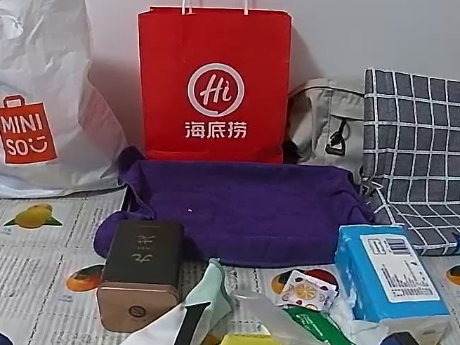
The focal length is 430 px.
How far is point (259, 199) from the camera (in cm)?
66.0
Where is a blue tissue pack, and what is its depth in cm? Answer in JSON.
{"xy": [390, 280], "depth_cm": 42.2}
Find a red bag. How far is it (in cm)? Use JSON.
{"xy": [213, 86], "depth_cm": 63.1}
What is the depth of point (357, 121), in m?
0.658
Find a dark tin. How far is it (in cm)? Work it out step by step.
Position in the image: (139, 283)
Edge pixels: (101, 274), (179, 280)
Apparent size = √((179 - 101)² + (280 - 274)²) = 78 px
Actual size ≈ 8.0 cm
Depth = focal length · actual size / apparent size = 430 · 8.0 / 78 = 44.1 cm
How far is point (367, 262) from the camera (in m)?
0.449
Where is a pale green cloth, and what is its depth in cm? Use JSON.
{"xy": [215, 294], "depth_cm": 42.9}
